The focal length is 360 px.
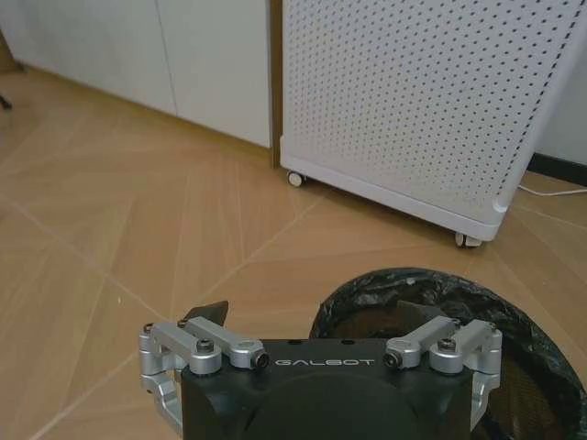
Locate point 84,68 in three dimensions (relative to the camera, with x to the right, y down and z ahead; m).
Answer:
(-0.811, -0.604, 1.385)

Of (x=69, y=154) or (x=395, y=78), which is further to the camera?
(x=69, y=154)

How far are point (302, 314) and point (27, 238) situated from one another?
65.6 cm

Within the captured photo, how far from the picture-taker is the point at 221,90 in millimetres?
1010

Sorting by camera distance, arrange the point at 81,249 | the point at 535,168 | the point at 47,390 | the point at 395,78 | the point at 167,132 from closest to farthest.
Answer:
the point at 47,390 → the point at 395,78 → the point at 81,249 → the point at 535,168 → the point at 167,132

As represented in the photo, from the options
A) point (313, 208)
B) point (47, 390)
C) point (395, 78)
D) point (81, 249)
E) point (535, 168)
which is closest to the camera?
point (47, 390)

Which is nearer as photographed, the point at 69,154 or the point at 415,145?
the point at 415,145

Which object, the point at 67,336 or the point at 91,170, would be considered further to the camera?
the point at 91,170

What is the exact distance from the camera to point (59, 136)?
1.226 metres

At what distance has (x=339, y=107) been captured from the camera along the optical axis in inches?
31.02

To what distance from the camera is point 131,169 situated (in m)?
1.061

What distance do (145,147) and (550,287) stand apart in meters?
1.161

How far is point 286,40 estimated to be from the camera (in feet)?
2.575

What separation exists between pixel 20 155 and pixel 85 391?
3.025 feet

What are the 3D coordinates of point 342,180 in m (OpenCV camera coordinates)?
(0.117, -0.108, 0.888)

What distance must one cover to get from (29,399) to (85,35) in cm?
122.7

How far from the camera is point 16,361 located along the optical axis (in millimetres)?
584

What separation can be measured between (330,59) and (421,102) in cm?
20.9

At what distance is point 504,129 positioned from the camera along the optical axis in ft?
2.035

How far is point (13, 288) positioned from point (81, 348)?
9.18 inches

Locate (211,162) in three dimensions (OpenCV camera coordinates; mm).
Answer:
(-252, -186, 1092)

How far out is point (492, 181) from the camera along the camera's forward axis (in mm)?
678

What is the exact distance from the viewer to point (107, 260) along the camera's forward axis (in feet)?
2.513
